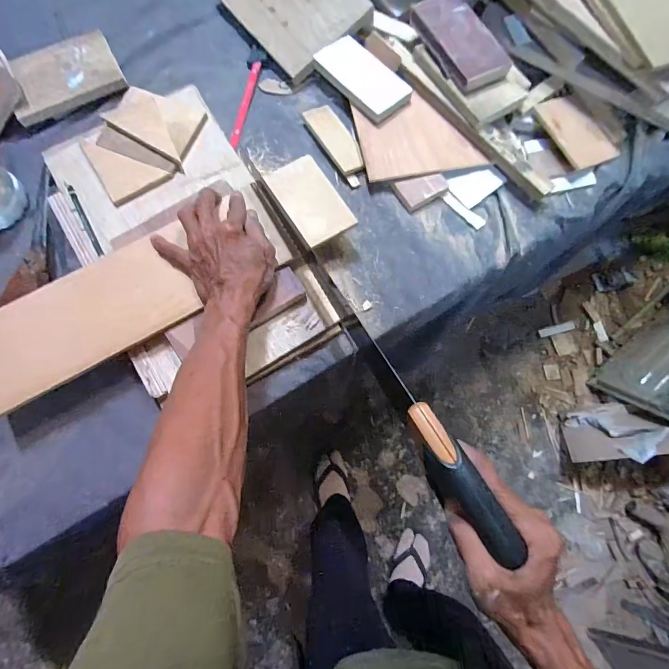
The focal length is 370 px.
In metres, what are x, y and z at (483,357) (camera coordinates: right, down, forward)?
(0.493, 0.077, 1.234)

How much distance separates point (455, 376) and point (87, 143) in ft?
3.58

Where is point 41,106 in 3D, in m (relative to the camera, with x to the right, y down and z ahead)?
(-0.417, -0.324, 0.531)

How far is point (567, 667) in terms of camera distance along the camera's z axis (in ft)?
0.89

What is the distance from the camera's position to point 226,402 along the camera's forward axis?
298 mm

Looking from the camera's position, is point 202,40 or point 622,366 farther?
point 622,366

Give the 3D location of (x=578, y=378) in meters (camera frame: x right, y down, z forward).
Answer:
(0.785, 0.141, 1.202)

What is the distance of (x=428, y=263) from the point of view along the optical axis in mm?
498

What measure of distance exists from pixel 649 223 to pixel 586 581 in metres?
1.15

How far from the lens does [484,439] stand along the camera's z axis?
1198 millimetres

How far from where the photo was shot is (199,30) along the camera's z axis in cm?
58.7

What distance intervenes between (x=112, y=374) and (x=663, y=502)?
1.46 m

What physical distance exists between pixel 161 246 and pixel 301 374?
22.4cm

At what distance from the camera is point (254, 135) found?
0.55 metres

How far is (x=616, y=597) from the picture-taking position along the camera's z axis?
108.2 cm

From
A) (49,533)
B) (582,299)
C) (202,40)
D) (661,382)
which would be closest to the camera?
(49,533)

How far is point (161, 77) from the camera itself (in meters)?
0.57

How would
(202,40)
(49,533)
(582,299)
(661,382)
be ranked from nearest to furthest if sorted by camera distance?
(49,533) < (202,40) < (661,382) < (582,299)

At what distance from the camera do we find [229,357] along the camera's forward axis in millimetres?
328

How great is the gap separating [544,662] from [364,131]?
1.914 feet

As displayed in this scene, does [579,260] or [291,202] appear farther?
[579,260]

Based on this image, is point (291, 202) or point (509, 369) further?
point (509, 369)

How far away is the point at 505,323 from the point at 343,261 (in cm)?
94.5
